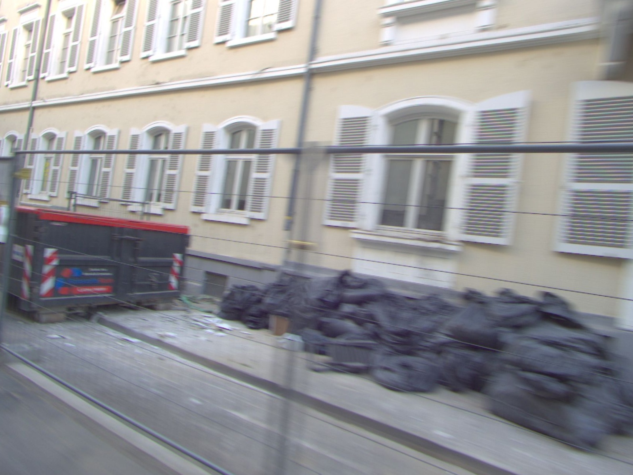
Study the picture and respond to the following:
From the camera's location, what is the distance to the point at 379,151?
1808mm

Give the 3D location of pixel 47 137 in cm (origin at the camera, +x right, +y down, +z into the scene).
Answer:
(-907, -324, 1366)

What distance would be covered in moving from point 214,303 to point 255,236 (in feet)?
5.51

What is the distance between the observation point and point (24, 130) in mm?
14486

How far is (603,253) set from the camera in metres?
4.91

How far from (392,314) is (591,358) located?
2.53 metres

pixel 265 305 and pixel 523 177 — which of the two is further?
pixel 265 305

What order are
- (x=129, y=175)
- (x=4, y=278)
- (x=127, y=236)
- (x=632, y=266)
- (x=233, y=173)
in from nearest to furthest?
(x=4, y=278)
(x=632, y=266)
(x=127, y=236)
(x=233, y=173)
(x=129, y=175)

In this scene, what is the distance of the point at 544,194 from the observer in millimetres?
5435

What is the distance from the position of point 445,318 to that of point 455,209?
5.55 ft

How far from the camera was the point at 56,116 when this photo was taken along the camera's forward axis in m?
13.3

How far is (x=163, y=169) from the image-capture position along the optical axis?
36.0 feet

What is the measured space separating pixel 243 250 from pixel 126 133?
5.49 metres

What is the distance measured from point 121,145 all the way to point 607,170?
1118 cm

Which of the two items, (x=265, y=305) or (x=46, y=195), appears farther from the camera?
(x=46, y=195)

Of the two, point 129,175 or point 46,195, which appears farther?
point 46,195

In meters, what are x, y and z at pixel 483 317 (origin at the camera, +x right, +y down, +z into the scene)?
(2.19, 1.01, 5.01)

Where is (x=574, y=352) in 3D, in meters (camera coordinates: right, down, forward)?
(2.89, 1.23, 4.22)

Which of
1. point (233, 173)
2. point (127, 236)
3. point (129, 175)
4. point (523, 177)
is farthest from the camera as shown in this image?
point (129, 175)

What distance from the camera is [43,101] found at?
1384 centimetres

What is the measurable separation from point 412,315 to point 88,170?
1104cm

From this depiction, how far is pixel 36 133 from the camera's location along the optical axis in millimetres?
13961

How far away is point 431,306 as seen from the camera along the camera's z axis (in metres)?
5.68
